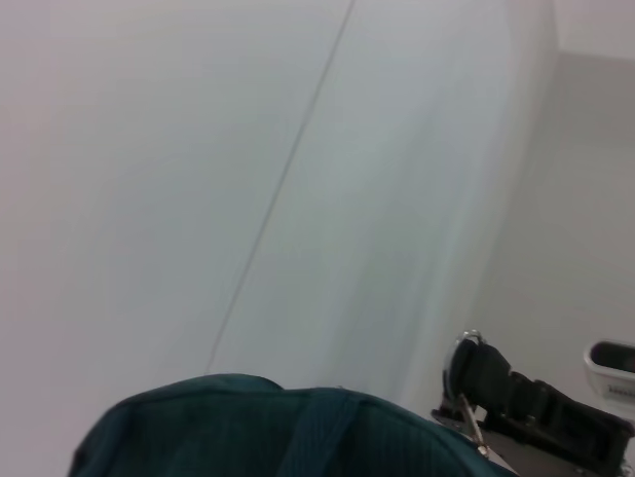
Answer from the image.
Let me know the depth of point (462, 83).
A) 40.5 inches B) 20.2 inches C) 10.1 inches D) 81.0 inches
A)
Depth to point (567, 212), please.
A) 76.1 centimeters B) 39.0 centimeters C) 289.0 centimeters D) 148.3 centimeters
D)
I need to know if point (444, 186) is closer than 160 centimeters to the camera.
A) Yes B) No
A)
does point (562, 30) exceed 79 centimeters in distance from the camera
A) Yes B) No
A)
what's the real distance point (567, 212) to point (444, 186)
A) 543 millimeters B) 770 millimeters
A)
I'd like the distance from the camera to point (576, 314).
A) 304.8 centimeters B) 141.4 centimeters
B)
